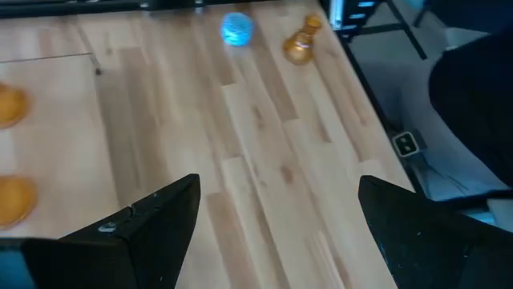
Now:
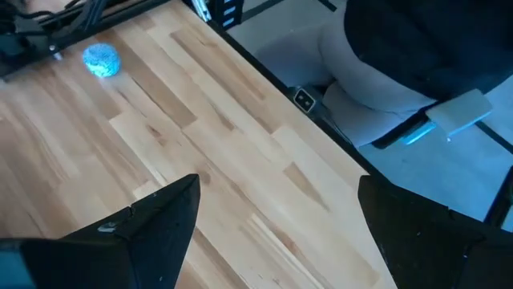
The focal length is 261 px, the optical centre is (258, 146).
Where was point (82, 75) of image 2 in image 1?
[213, 36]
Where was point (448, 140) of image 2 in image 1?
hidden
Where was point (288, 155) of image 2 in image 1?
hidden
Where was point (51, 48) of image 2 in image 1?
[197, 1]
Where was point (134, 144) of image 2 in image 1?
[236, 116]
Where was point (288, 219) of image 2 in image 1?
[351, 251]
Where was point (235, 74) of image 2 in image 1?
[345, 90]
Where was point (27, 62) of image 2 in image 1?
[174, 5]
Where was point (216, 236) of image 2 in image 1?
[280, 236]
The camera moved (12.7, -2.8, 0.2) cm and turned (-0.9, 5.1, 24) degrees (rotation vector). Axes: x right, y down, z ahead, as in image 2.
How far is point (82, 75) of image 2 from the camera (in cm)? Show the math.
In image 1: (213, 36)
Lens distortion: small
Corrected for the turn = (213, 36) rotated by (0.9, -5.1, -24) degrees = (145, 62)
Disparity in x = 145 - 82 = 63 px
Pixels from centre = 145 - 258 = -113 px
Depth = (focal length · move right - pixels from centre · move ahead) / disparity = (261 · 12.7 - (-113) · 0.2) / 63 = (3314.7 - (-22.6)) / 63 = 3337.3 / 63 = 53.0 cm
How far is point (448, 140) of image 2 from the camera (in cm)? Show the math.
In image 1: hidden, so can't triangulate
Depth by eye ≈ 182.4 cm
